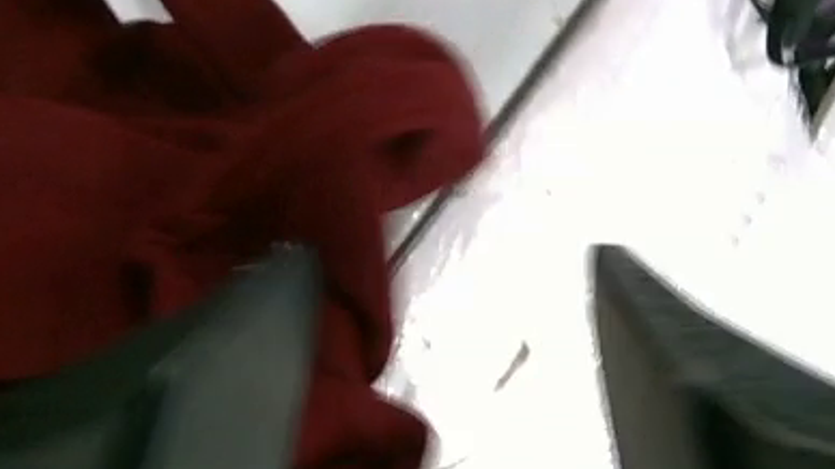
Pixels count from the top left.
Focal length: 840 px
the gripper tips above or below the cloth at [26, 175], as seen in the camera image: below
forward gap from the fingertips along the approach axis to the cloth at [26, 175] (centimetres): 2.8
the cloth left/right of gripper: left
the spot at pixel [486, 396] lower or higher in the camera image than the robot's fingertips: lower
